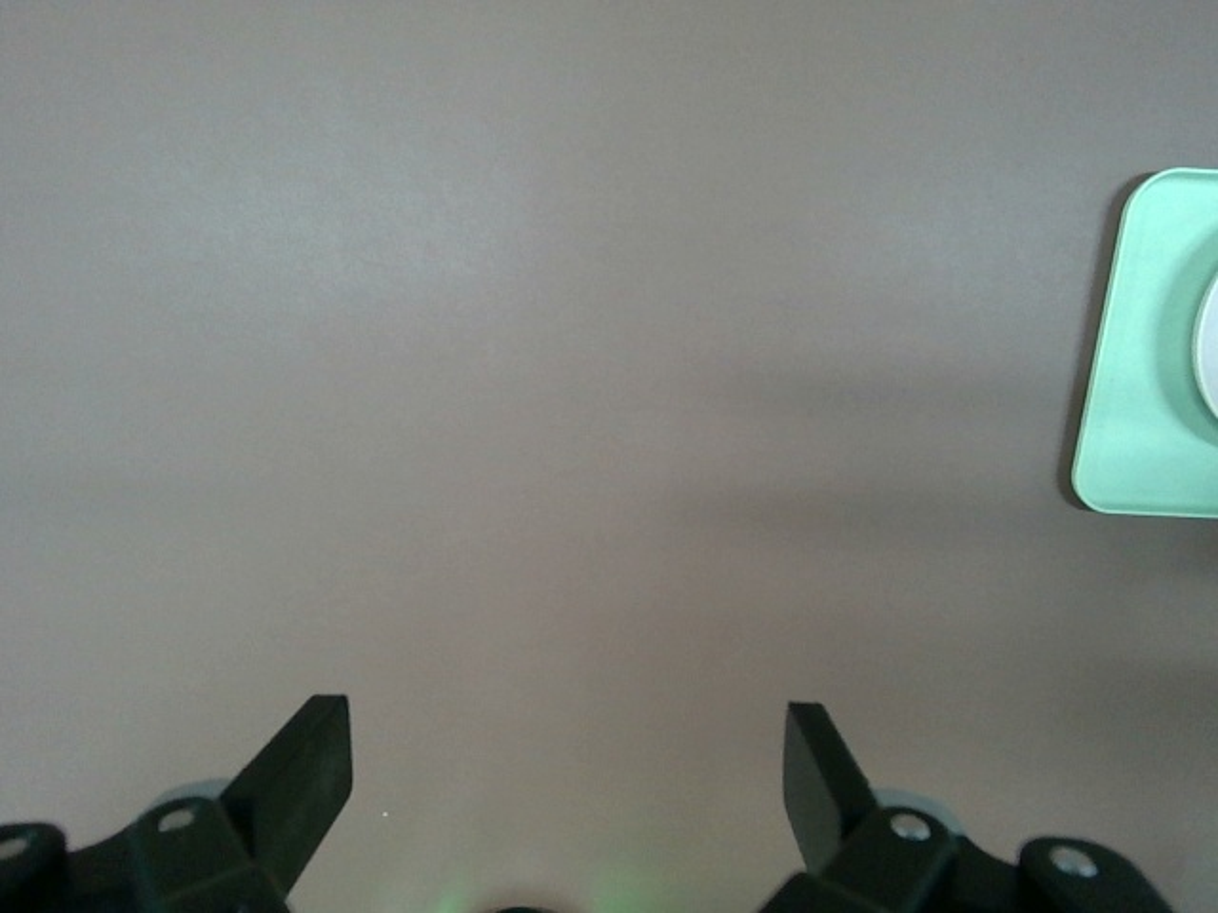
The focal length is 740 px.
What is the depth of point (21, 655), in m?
0.622
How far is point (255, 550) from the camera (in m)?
0.606
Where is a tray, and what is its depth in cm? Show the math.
Pixel: (1148, 436)
Opposite edges: (1145, 181), (1145, 514)
Size in the image = 514 - 181 = 333 px
Actual size: about 26.2 cm
Distance = focal length * actual size / size in the image = 740 * 26.2 / 333 = 58.2 cm
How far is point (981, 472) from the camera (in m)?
0.599
